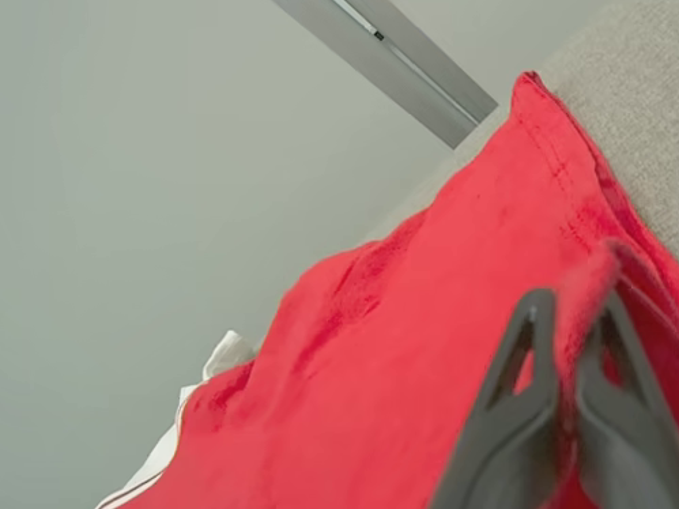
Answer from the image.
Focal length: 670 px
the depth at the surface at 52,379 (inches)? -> About 34.6 inches.
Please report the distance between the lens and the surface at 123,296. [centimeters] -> About 81.0 centimeters.
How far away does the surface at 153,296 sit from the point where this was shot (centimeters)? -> About 80.9 centimeters.
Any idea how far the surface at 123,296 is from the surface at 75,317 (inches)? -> About 2.4 inches.
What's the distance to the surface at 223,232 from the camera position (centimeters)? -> About 76.0 centimeters.
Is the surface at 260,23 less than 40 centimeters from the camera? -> No.
